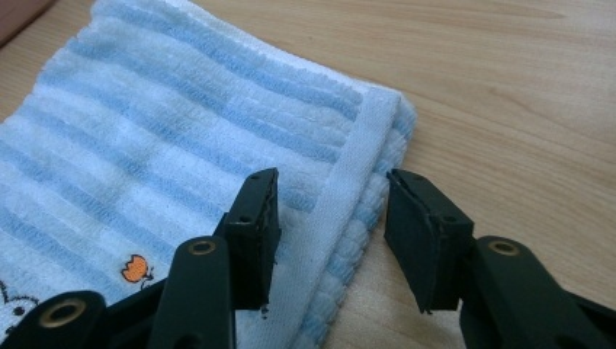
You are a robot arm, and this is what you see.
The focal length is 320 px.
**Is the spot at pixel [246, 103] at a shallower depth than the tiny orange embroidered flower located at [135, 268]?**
no

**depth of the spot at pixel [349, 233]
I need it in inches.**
Looks like 3.9 in.

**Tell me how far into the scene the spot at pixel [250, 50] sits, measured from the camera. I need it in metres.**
I'd estimate 0.123 m.

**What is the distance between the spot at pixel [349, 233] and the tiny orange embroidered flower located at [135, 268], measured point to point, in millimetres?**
It's about 63 mm.

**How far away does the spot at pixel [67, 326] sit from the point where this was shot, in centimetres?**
Approximately 4.9 cm.

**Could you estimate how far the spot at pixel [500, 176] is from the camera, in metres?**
About 0.117 m.

